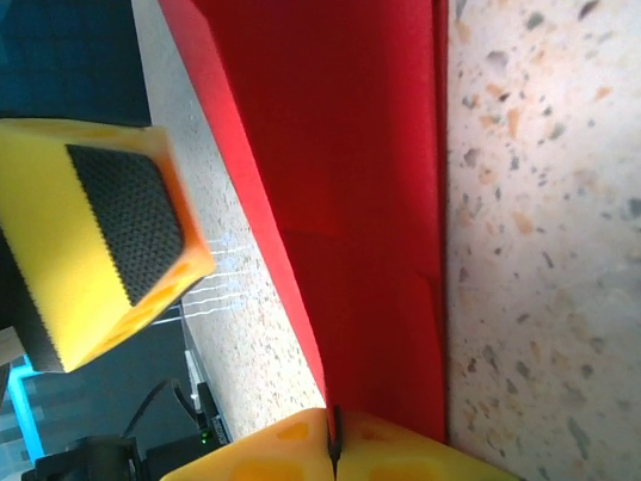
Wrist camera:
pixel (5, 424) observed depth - 62 centimeters.
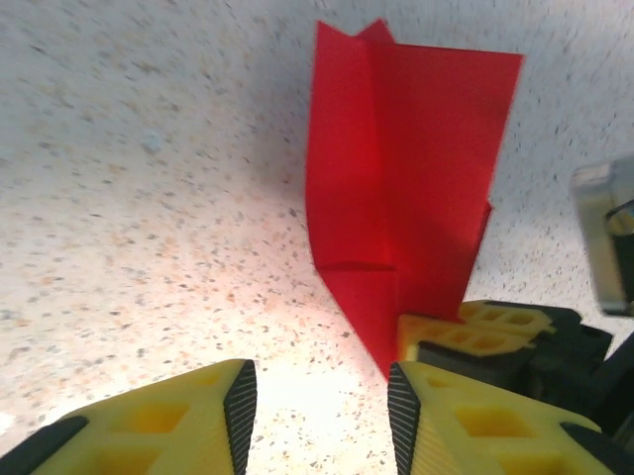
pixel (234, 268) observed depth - 19 centimeters.
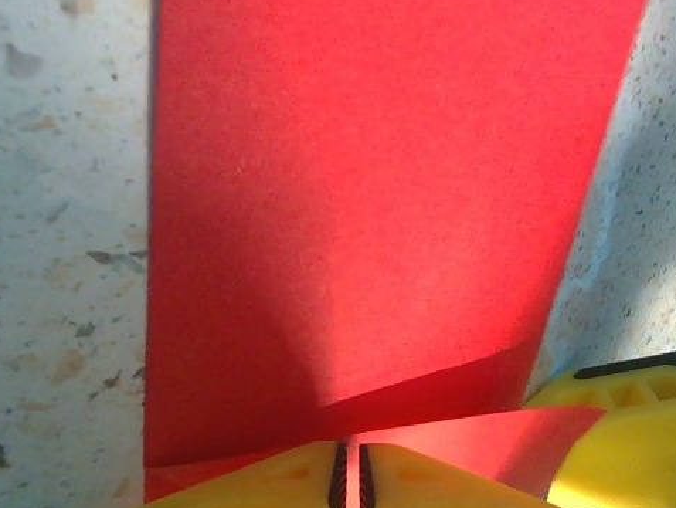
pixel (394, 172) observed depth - 9 centimeters.
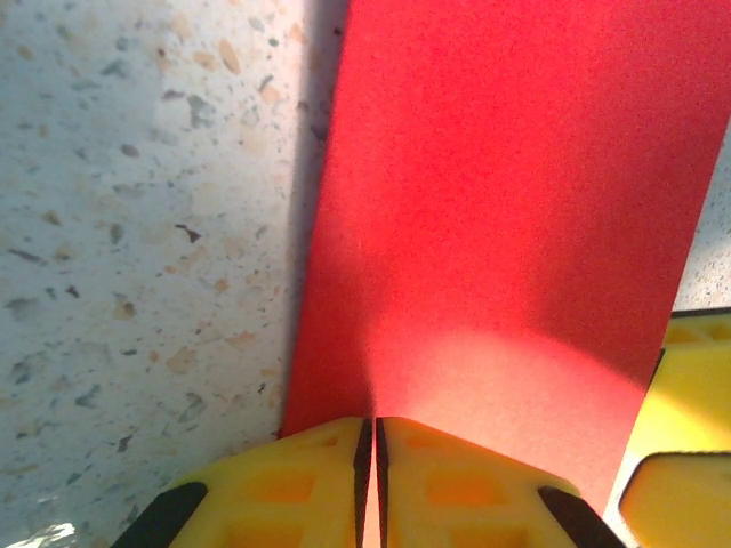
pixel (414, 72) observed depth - 7 centimeters.
